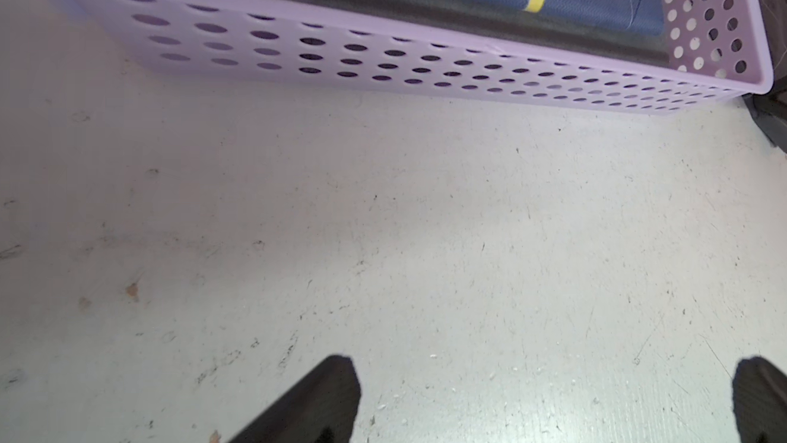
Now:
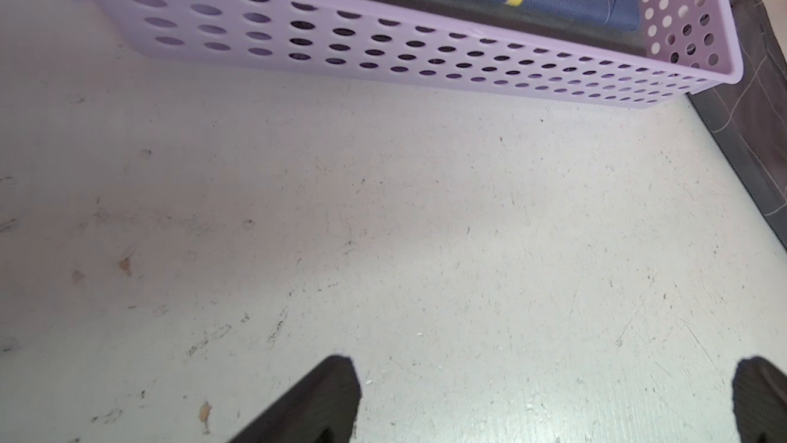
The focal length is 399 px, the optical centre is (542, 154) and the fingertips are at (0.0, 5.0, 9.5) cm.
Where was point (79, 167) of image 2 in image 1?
[84, 189]
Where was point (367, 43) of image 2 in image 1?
[380, 58]
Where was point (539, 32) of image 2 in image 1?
[557, 43]
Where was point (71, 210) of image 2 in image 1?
[77, 234]
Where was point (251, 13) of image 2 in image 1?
[258, 31]
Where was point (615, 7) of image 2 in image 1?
[638, 11]
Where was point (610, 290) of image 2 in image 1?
[628, 306]
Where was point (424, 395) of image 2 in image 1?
[437, 419]
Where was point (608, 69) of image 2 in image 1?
[630, 80]
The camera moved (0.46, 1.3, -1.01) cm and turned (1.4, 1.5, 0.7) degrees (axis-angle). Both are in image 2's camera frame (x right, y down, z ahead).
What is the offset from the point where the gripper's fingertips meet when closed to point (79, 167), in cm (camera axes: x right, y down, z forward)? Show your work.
Same point in image 1: (84, 189)
Lens distortion: small
Without the rotation = (84, 189) rotated by (-1.4, -1.5, -0.7) degrees = (58, 206)
Parallax in y = 206 - 167 = 39 px
Pixels from centre = 206 - 154 = 52 px
Depth = (focal length · move down - pixels from centre · move ahead) / parallax = (399 · 1.3 - 52 · (-1.01)) / 39 = (518.7 - (-52.52)) / 39 = 571.22 / 39 = 14.6 cm
Right of the camera = (x - centre x) · depth / focal length = (79 - 542) · 14.6 / 399 = -16.9 cm
Down from the camera = (y - centre y) · depth / focal length = (167 - 154) · 14.6 / 399 = 0.5 cm
Offset = (right, down, depth) - fingertips = (-16.9, 0.5, 14.6) - (0.0, 5.0, 9.5) = (-16.9, -4.5, 5.1) cm
Between the fingers? no
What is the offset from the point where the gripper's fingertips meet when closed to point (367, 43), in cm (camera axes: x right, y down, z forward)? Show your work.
Same point in image 1: (380, 58)
Lens distortion: small
Without the rotation = (380, 58) rotated by (-1.4, -1.5, -0.7) degrees = (368, 69)
Parallax in y = 69 - 43 = 26 px
Pixels from centre = 69 - 154 = -85 px
Depth = (focal length · move down - pixels from centre · move ahead) / parallax = (399 · 1.3 - (-85) · (-1.01)) / 26 = (518.7 - 85.85) / 26 = 432.85 / 26 = 16.6 cm
Right of the camera ≈ -7.3 cm
Down from the camera ≈ -4.4 cm
Offset = (right, down, depth) - fingertips = (-7.3, -4.4, 16.6) - (0.0, 5.0, 9.5) = (-7.3, -9.4, 7.1) cm
Between the fingers? no
